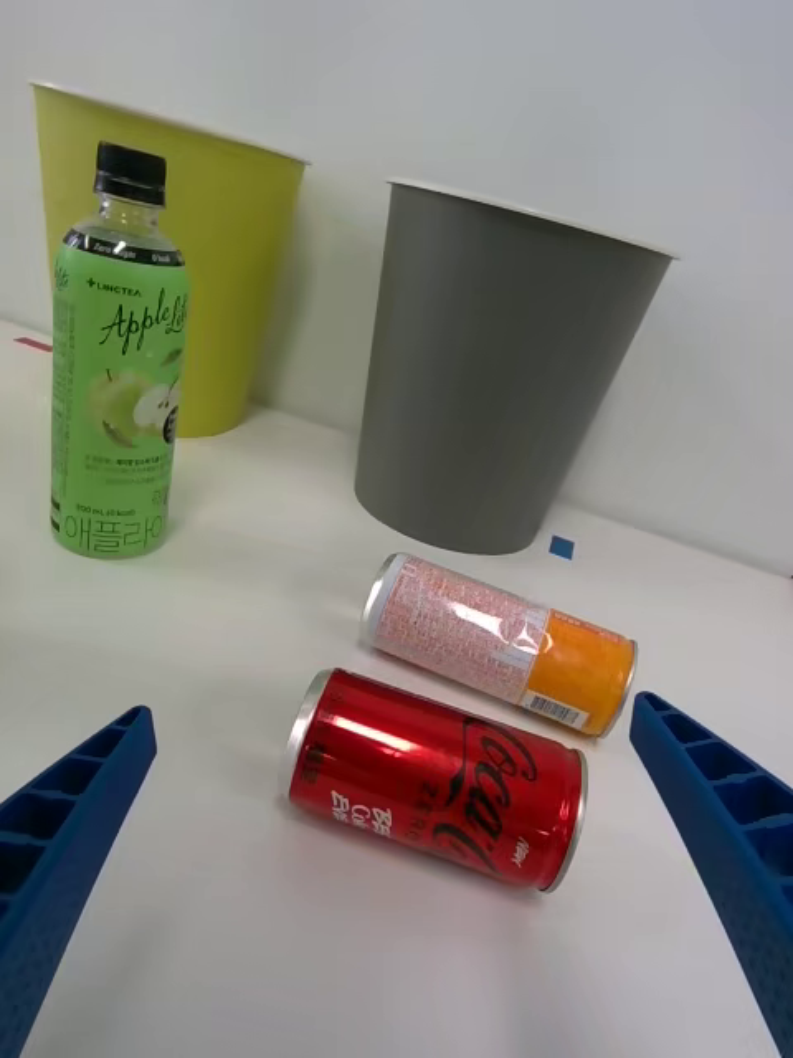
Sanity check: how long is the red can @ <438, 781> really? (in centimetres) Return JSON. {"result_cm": 10.5}
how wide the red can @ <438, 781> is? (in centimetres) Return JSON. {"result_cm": 5.2}
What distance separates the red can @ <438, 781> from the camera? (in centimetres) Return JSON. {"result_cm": 22.3}
